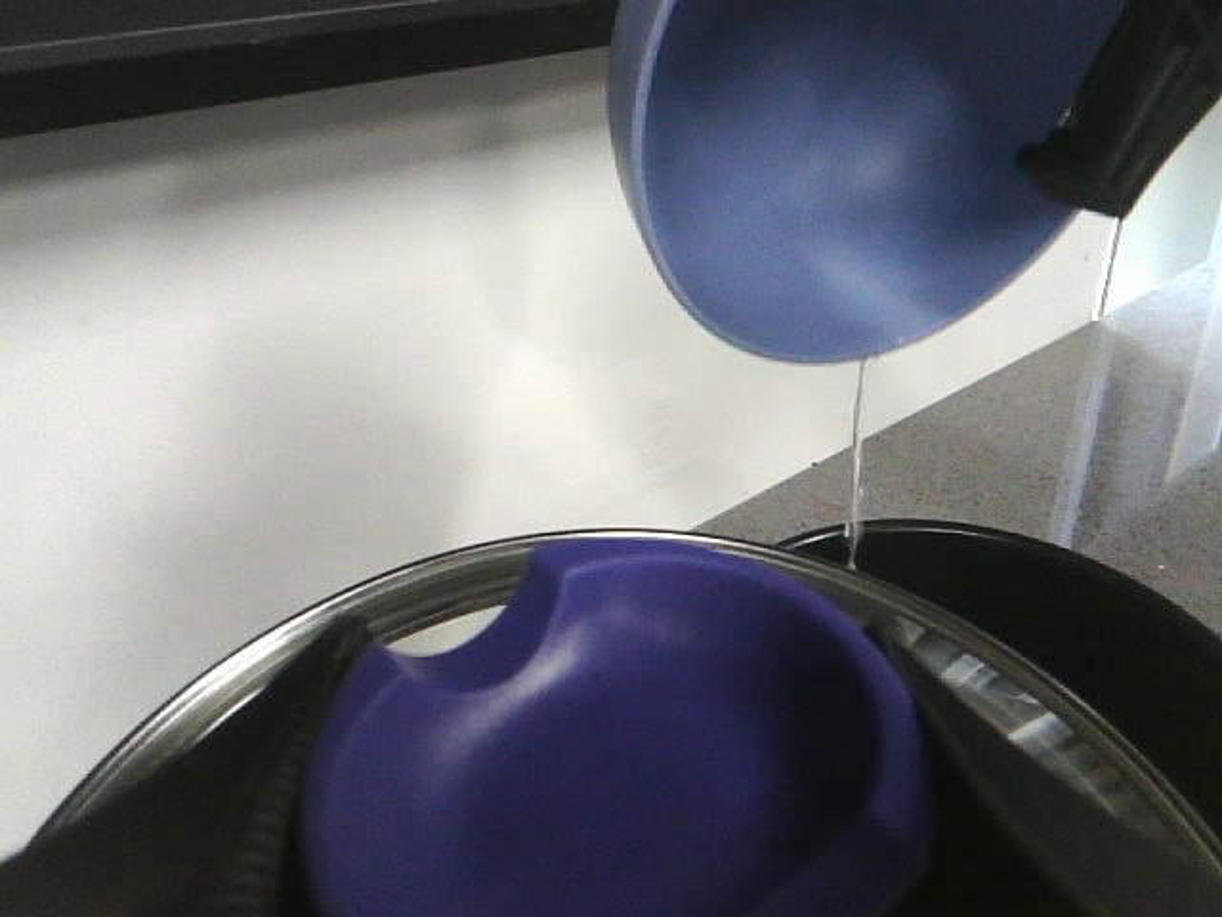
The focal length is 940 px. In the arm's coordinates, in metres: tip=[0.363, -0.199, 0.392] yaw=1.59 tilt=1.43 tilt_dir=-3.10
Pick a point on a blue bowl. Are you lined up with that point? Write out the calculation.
Blue bowl: pixel (833, 201)
Going straight down, the gripper lands at: (609, 687)
Offset right in the picture ≈ 0.071 m
Offset up in the picture ≈ 0.204 m
Picture right, in the arm's axes = (cos(yaw), sin(yaw)) = (cos(1.59), sin(1.59)) = (-0.019, 1.000)
Picture up, in the arm's axes = (-sin(yaw), cos(yaw)) = (-1.000, -0.019)
Move = offset right × picture right + offset up × picture up = 0.071 × (-0.019, 1.000) + 0.204 × (-1.000, -0.019) = (-0.205, 0.067) m
Goal = tip + move = (0.363, -0.199) + (-0.205, 0.067) = (0.158, -0.132) m
Length of the move = √((-0.205)² + 0.067²) = 0.216 m
Lined up (within 0.02 m)? 0.216 ≥ 0.02, so no
